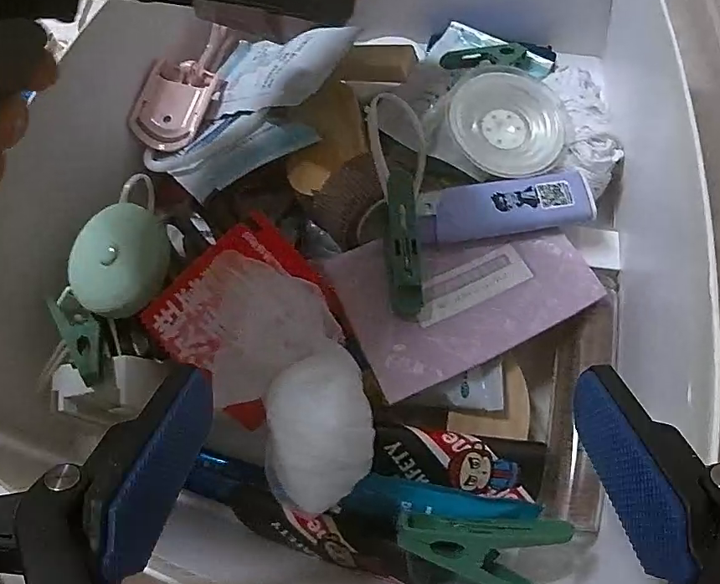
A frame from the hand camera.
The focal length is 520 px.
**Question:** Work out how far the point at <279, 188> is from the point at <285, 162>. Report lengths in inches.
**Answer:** About 0.5 inches

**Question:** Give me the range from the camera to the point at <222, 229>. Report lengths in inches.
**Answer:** About 8.3 inches

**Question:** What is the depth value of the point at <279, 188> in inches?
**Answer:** About 9.3 inches

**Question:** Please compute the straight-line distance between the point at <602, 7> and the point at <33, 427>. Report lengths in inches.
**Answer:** About 14.4 inches

